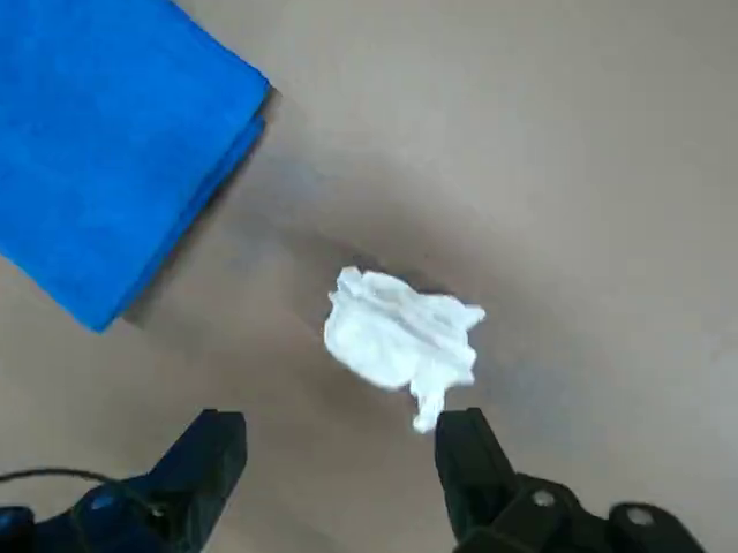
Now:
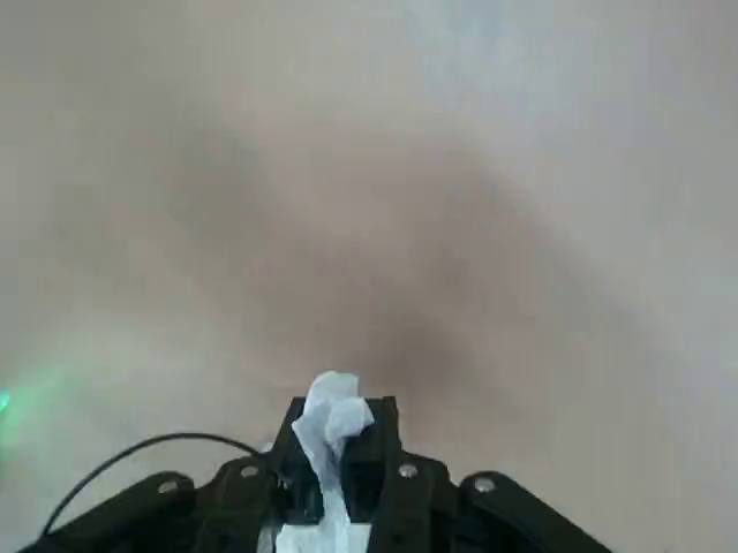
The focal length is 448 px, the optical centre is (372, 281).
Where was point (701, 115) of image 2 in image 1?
out of view
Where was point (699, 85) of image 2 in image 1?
out of view
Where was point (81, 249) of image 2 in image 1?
out of view
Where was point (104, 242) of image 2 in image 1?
out of view
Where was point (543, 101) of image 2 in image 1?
[615, 494]
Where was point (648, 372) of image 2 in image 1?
out of view
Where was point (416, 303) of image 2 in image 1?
out of view
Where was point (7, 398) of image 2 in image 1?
out of view
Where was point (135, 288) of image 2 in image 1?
out of view
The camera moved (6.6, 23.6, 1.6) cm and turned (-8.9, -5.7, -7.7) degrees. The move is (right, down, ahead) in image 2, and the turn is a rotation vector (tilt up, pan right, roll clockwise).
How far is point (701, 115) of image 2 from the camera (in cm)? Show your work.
Match in image 1: out of view, so can't triangulate
Estimated depth ≈ 27.0 cm
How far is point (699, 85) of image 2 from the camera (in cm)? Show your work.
Match in image 1: out of view, so can't triangulate
Estimated depth ≈ 26.5 cm
